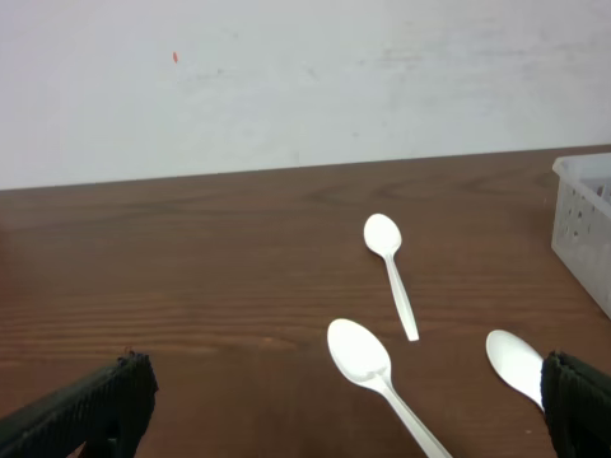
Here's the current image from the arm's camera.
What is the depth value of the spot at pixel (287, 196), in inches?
21.3 in
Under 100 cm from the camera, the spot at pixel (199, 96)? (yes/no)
yes
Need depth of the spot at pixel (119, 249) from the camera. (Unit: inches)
18.9 in
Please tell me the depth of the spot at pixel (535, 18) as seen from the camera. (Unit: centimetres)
48.0 cm
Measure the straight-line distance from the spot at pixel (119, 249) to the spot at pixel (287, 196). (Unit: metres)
0.205 m
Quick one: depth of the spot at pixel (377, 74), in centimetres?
52.9 cm
